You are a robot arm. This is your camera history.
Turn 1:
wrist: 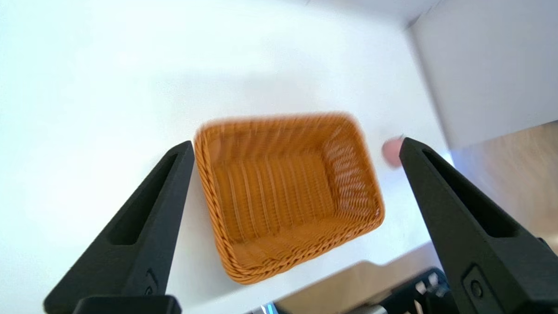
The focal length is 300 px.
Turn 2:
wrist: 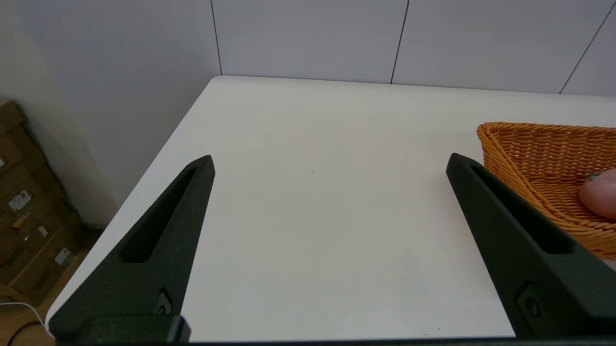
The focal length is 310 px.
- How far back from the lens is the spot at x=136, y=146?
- About 845 mm
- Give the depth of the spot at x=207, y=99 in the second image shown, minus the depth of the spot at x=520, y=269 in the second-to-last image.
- 535 mm
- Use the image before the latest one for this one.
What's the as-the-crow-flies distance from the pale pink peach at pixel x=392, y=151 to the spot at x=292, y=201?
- About 311 mm
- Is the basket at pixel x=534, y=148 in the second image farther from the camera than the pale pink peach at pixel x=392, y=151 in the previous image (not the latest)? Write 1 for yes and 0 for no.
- 0
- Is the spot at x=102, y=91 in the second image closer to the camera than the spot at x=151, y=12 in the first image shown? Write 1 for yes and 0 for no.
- 0
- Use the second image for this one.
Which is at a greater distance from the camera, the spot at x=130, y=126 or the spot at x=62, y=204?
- The spot at x=62, y=204
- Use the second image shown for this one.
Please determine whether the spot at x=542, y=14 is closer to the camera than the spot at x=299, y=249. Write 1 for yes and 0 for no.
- 0
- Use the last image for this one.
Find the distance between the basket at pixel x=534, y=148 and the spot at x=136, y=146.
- About 897 mm
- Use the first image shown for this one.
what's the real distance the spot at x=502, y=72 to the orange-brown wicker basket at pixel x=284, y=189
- About 677 mm
